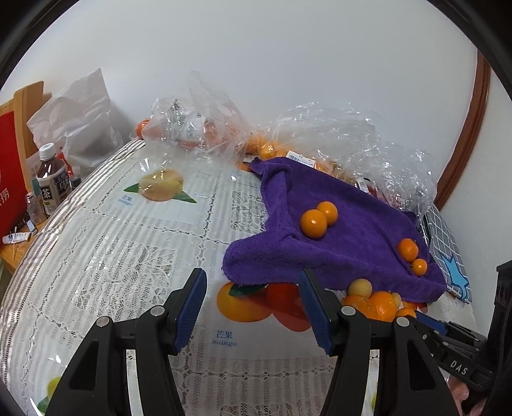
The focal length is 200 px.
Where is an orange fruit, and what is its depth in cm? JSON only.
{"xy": [326, 207], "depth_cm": 24.8}
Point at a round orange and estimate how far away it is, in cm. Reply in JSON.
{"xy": [313, 221], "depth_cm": 21.7}
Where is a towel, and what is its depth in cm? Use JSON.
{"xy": [356, 247], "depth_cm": 24.6}
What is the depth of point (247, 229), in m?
0.213
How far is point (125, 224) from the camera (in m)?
0.162
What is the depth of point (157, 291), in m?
0.129
